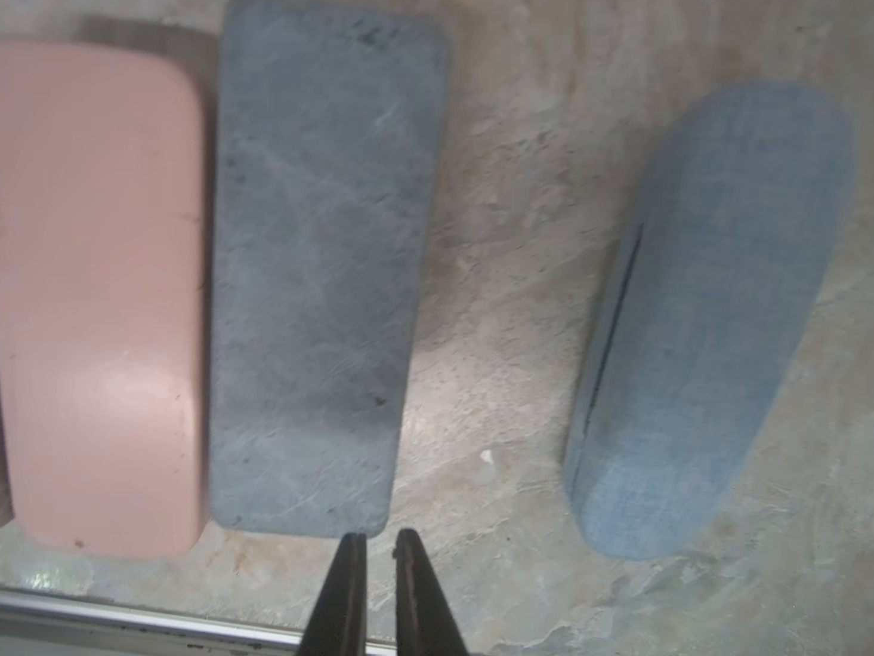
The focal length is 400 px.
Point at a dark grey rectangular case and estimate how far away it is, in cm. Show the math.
Location: (318, 262)
Opposite edges: (212, 258), (420, 275)
Size in pixels = √((420 − 212)² + (275 − 258)²) = 209 px
True size ≈ 6.6 cm
Distance from the camera = focal length × true size ÷ size in pixels = 400 × 6.6 ÷ 209 = 12.6 cm
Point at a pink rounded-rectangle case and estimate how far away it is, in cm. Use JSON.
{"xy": [96, 298], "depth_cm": 13.0}
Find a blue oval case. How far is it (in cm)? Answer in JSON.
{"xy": [703, 325], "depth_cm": 13.0}
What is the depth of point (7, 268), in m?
0.128
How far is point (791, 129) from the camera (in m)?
0.120
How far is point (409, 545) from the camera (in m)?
0.084
